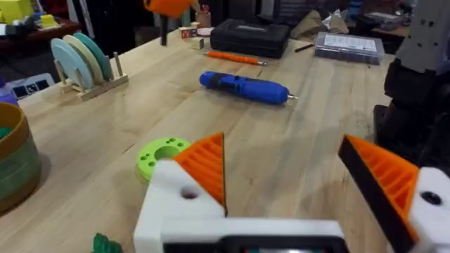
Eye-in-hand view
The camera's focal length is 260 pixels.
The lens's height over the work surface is 28.3 cm.
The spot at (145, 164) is 2.0 cm above the work surface.
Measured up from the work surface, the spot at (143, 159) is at 1.5 cm.
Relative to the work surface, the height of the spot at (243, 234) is 20.8 cm.
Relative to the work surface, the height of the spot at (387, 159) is 17.8 cm.
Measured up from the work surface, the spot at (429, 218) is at 17.6 cm.
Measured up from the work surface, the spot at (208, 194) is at 19.5 cm.
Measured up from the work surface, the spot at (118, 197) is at 0.0 cm.
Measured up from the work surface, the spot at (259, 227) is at 20.8 cm.
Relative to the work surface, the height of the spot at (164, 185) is 19.6 cm.
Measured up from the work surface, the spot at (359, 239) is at 0.0 cm.
